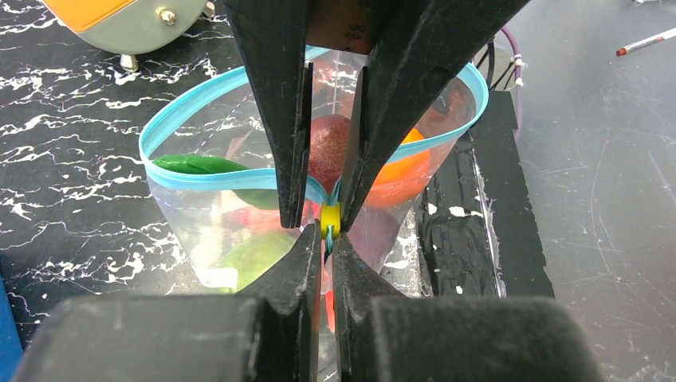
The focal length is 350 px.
Assess if point 643,263 is at a larger distance from the camera than point 323,99. Return a boolean. Answer: False
what is distance of point 288,109 to the camera Answer: It's 10.2 centimetres away.
Point 551,71 or point 67,36, farther from camera? Answer: Point 67,36 sits farther back.
How much further from the camera does point 178,254 appear to be than point 330,135? Answer: Depth difference is 16.2 centimetres.
